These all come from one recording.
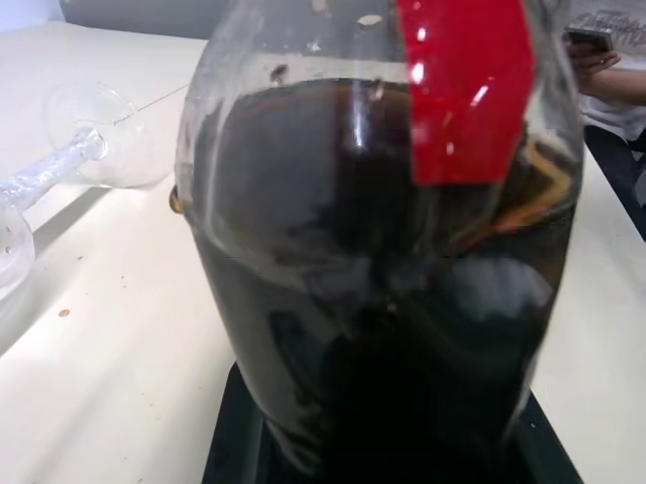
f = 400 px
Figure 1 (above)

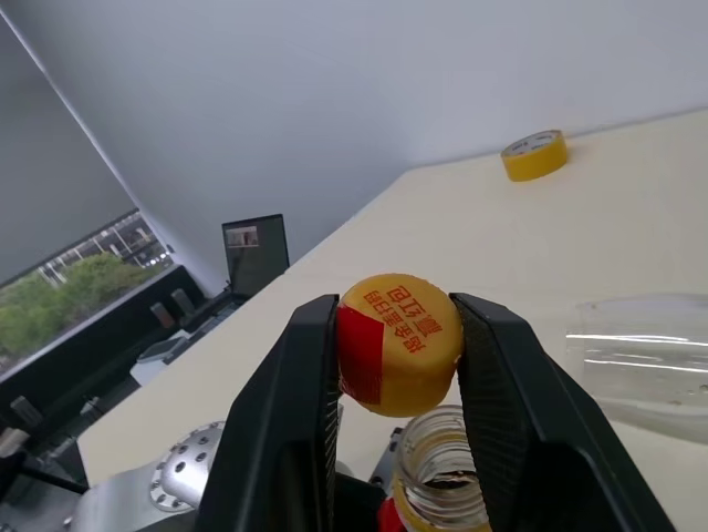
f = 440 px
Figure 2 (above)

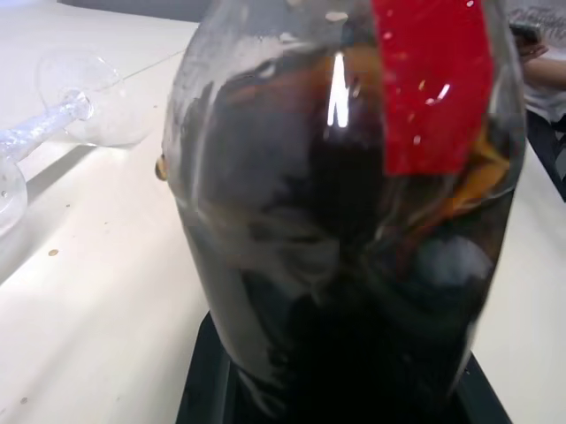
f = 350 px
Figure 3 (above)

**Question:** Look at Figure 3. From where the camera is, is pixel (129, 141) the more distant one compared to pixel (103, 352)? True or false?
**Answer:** true

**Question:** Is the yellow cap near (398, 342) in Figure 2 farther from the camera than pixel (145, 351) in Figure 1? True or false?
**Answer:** false

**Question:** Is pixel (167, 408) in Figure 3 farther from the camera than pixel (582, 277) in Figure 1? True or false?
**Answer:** false

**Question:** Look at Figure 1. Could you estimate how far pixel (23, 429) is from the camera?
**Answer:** around 14.0 cm

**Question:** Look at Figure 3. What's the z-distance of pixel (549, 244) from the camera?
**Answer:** around 21.1 cm

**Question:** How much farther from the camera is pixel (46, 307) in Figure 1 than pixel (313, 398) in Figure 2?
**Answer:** 12.0 cm

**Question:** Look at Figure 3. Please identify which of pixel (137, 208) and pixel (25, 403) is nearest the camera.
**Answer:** pixel (25, 403)

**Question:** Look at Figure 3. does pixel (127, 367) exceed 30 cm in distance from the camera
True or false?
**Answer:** false

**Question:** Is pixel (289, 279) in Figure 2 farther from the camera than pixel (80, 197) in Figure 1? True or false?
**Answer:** true

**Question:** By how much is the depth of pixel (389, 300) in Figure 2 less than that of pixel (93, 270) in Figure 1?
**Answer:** 11.6 cm

